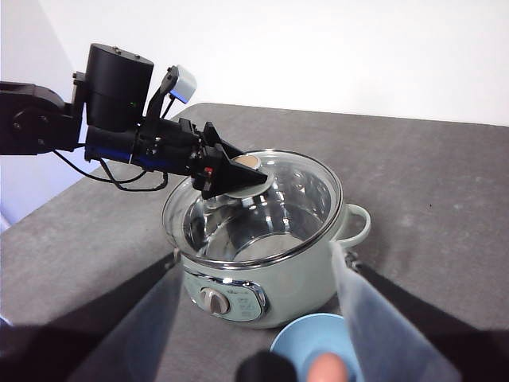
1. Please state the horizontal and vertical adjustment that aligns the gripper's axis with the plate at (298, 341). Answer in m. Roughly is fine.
It's 0.04 m right and 0.24 m down.
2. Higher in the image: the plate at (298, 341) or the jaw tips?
The jaw tips are higher in the image.
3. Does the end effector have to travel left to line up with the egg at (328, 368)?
nope
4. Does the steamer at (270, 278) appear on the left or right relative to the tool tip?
From what I can see, right.
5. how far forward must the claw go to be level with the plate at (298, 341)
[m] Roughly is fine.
Something like 0.20 m.
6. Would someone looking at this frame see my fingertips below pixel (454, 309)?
Nope.
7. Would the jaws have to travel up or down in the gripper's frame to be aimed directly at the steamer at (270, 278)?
It's down.
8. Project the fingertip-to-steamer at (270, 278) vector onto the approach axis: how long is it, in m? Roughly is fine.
That'd be 0.21 m.
